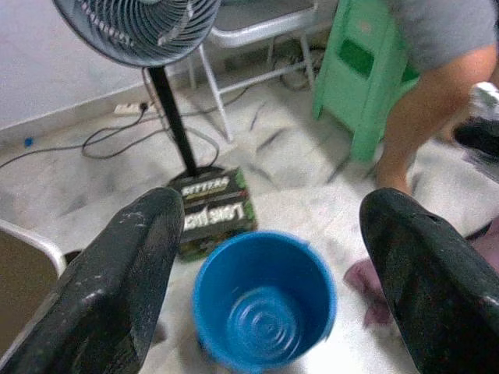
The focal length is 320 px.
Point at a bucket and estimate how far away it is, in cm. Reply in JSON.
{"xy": [266, 295], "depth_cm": 81.4}
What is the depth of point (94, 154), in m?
1.15
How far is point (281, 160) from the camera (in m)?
1.10
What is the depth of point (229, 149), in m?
1.14
